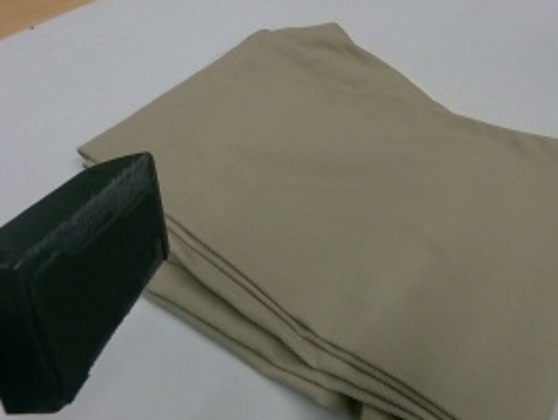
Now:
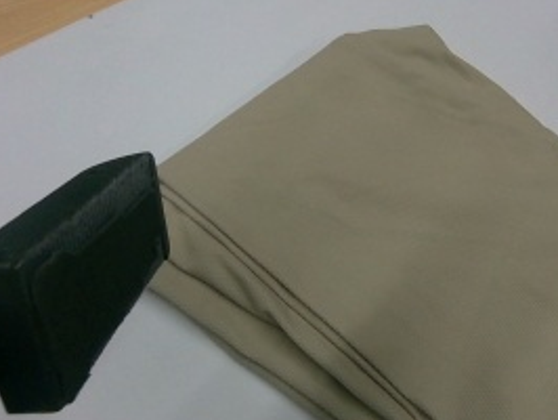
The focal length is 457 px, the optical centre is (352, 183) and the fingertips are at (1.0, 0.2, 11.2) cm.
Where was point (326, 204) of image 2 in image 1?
[233, 168]
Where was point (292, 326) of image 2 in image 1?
[194, 265]
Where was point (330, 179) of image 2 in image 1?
[238, 148]
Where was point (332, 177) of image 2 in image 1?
[240, 146]
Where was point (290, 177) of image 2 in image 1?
[202, 148]
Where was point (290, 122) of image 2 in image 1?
[205, 104]
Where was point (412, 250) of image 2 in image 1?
[307, 202]
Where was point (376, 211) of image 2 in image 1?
[277, 171]
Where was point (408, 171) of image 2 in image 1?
[307, 138]
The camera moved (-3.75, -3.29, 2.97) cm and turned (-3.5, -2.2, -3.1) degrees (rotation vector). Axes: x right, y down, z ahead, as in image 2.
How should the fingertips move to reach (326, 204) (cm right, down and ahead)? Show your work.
In image 1: (233, 168)
Lens distortion: small
Corrected for the turn = (233, 168) rotated by (3.5, 2.2, 3.1) degrees = (253, 134)
Parallax in x = 253 − 326 = -73 px
Pixels from centre = 253 − 352 = -99 px
Depth = (focal length × move right − pixels from centre × move ahead) ÷ parallax = (457 × (-3.75) − (-99) × 2.97) ÷ (-73) = (-1713.75 − (-294.03)) ÷ (-73) = -1419.72 ÷ (-73) = 19.4 cm
Right of the camera = (x − centre x) × depth ÷ focal length = (326 − 352) × 19.4 ÷ 457 = -1.1 cm
Down from the camera = (y − centre y) × depth ÷ focal length = (204 − 183) × 19.4 ÷ 457 = 0.9 cm
Offset = (right, down, depth) − fingertips = (-1.1, 0.9, 19.4) − (1.0, 0.2, 11.2) = (-2.1, 0.7, 8.2) cm
Would the fingertips close on that exact spot? no
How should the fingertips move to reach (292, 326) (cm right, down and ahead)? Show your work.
In image 1: (194, 265)
Lens distortion: small
Corrected for the turn = (194, 265) rotated by (3.5, 2.2, 3.1) degrees = (211, 228)
Parallax in y = 228 − 326 = -98 px
Pixels from centre = 228 − 183 = 45 px
Depth = (focal length × move down − pixels from centre × move ahead) ÷ parallax = (457 × (-3.29) − 45 × 2.97) ÷ (-98) = (-1503.53 − 133.65) ÷ (-98) = -1637.18 ÷ (-98) = 16.7 cm
Right of the camera = (x − centre x) × depth ÷ focal length = (292 − 352) × 16.7 ÷ 457 = -2.2 cm
Down from the camera = (y − centre y) × depth ÷ focal length = (326 − 183) × 16.7 ÷ 457 = 5.2 cm
Offset = (right, down, depth) − fingertips = (-2.2, 5.2, 16.7) − (1.0, 0.2, 11.2) = (-3.2, 5.0, 5.5) cm
Would the fingertips close on that exact spot? no
